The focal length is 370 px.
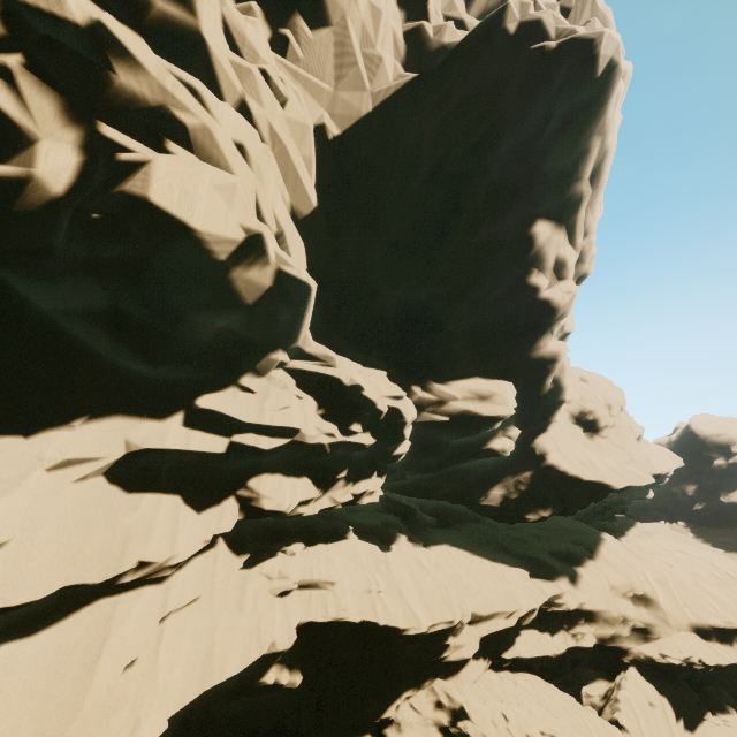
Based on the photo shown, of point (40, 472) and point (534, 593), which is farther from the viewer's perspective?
point (534, 593)

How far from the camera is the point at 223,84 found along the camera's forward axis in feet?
34.8

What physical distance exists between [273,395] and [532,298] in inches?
727

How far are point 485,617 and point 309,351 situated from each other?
15083 millimetres

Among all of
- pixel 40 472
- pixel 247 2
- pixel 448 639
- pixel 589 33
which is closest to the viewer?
pixel 40 472

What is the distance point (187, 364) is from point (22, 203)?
15.0 feet

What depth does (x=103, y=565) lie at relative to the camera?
301 inches

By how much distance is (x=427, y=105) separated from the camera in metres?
18.3

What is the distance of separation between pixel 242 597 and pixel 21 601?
5.71 meters

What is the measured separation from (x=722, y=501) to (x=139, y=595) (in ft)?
274

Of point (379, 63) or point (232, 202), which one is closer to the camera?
point (232, 202)

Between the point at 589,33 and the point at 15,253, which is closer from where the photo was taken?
the point at 15,253

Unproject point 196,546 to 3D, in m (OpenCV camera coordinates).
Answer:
(-4.71, 4.87, 10.09)

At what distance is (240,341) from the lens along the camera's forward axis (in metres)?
11.1

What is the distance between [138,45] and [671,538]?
54663mm

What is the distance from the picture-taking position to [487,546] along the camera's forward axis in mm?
25625

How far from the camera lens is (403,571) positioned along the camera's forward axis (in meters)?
17.0

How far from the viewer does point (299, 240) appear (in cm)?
1332

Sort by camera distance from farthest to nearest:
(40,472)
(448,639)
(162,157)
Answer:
(448,639)
(40,472)
(162,157)

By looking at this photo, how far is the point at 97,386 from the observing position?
8.70 metres

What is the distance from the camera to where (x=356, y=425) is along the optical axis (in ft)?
50.4

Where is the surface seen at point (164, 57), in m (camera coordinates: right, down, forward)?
(-5.32, -8.11, 9.59)

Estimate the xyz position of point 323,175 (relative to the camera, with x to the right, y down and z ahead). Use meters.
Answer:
(-1.99, -8.46, 16.16)
